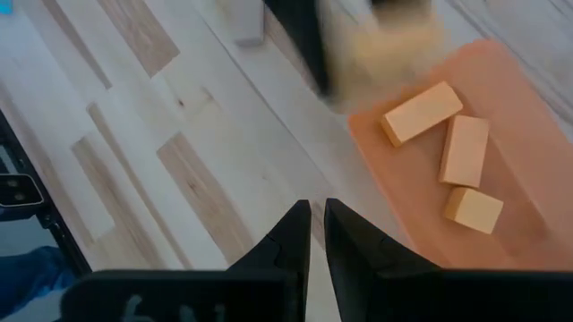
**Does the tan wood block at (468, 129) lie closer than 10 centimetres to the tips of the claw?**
No.

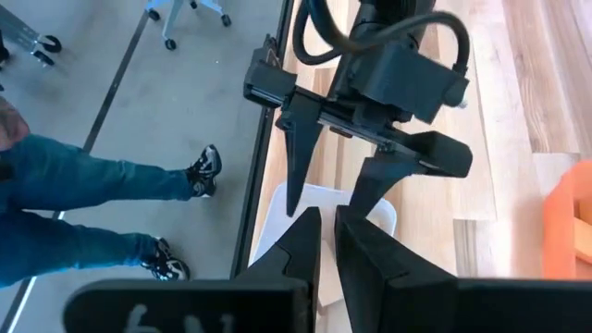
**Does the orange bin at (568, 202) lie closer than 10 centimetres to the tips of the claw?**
No.

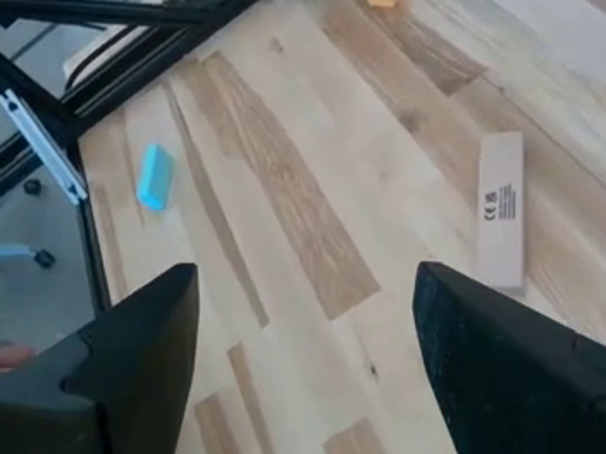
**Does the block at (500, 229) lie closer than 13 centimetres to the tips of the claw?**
No.

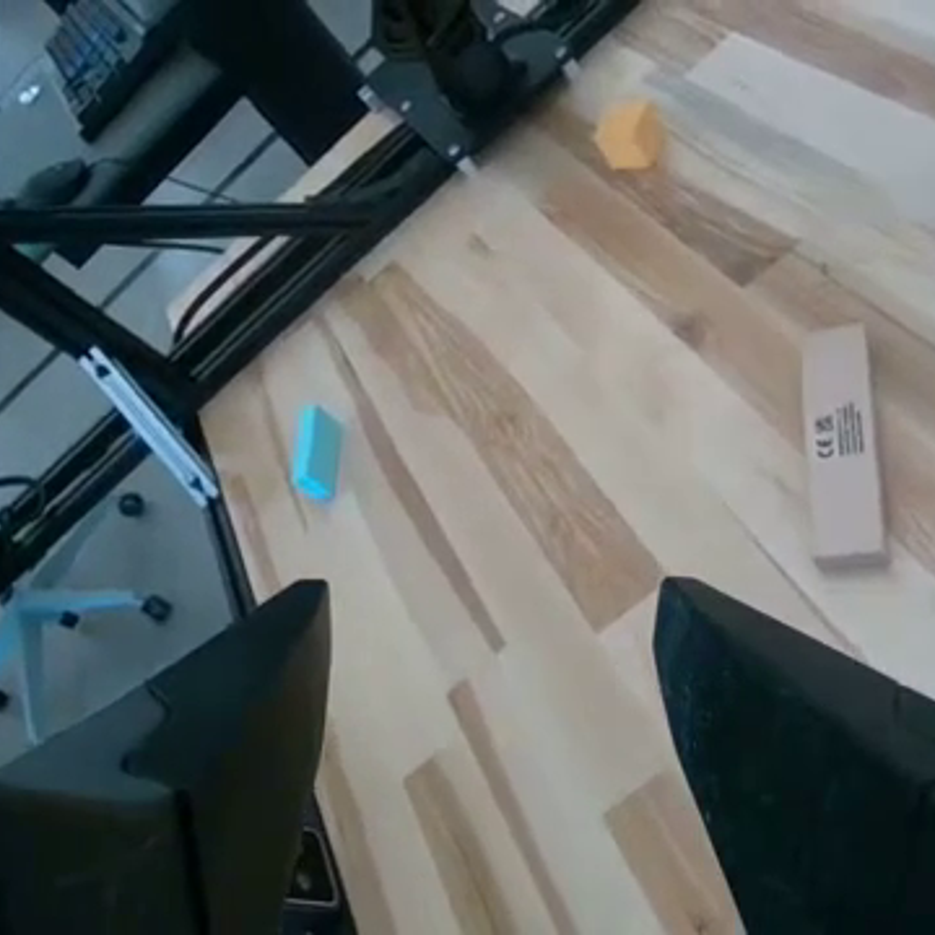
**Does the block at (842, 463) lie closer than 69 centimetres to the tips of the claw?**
Yes.

